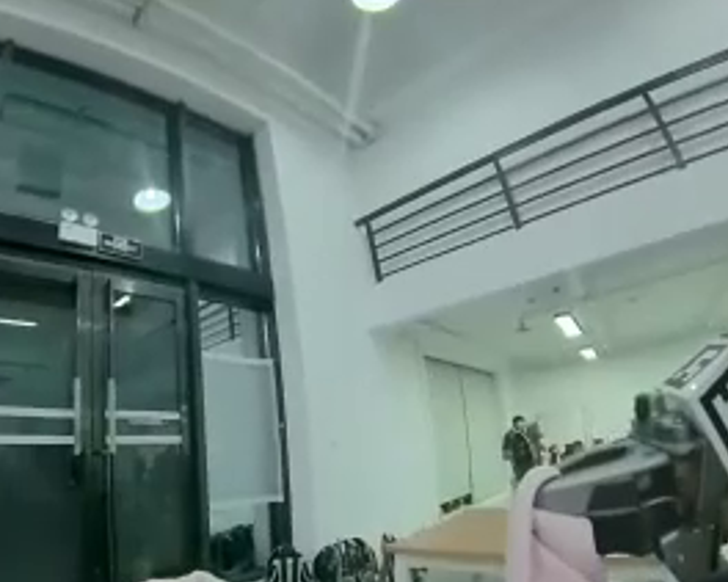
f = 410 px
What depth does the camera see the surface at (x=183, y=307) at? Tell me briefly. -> Along the camera's viewing axis, the surface at (x=183, y=307) is 295.8 cm out.
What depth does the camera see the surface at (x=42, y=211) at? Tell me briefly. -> Along the camera's viewing axis, the surface at (x=42, y=211) is 229.2 cm out.
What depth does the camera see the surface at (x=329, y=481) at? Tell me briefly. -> Along the camera's viewing axis, the surface at (x=329, y=481) is 330.5 cm out.
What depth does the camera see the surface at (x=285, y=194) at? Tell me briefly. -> Along the camera's viewing axis, the surface at (x=285, y=194) is 407.6 cm out.
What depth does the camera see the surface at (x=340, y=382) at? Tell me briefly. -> Along the camera's viewing axis, the surface at (x=340, y=382) is 381.9 cm out.
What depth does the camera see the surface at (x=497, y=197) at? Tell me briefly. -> Along the camera's viewing axis, the surface at (x=497, y=197) is 424.7 cm out.
